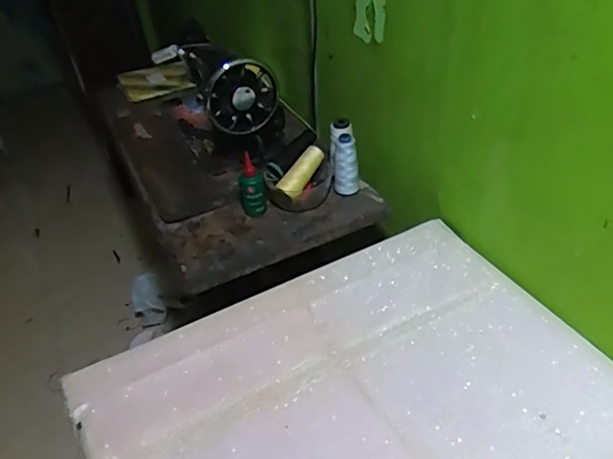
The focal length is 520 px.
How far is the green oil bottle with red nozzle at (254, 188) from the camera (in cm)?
90.4
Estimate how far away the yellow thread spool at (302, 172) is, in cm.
92.9
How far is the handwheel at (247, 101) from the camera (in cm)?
93.3
